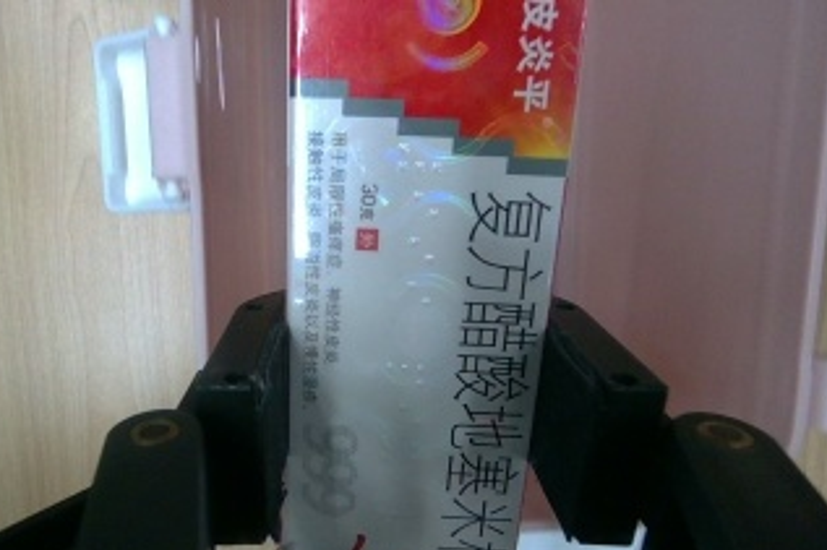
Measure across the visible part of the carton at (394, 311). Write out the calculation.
Actual size ≈ 3.5 cm
Opposite edges: (289, 310), (550, 314)
Size in the image = √((550 - 289)² + (314 - 310)²) = 261 px
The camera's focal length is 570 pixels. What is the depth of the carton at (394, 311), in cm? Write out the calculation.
Distance = focal length · actual size / size in the image = 570 · 3.5 / 261 = 7.6 cm
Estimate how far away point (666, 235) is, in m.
0.260
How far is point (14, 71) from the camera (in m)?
0.246
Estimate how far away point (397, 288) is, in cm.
7.6
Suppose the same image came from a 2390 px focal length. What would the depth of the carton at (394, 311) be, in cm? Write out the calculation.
Distance = focal length · actual size / size in the image = 2390 · 3.5 / 261 = 32.0 cm
